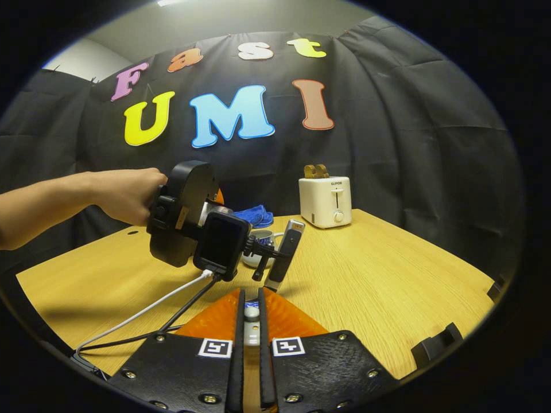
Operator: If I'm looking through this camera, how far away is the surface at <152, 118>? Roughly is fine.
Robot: I'd say 622 mm.
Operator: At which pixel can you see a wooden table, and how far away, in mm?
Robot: <369, 276>, 255 mm
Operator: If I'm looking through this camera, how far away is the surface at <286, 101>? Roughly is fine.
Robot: Looks like 682 mm.
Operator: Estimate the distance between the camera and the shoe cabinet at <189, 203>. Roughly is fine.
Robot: I can't spot any shoe cabinet.
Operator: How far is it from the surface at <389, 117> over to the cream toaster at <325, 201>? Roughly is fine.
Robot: It's about 606 mm.
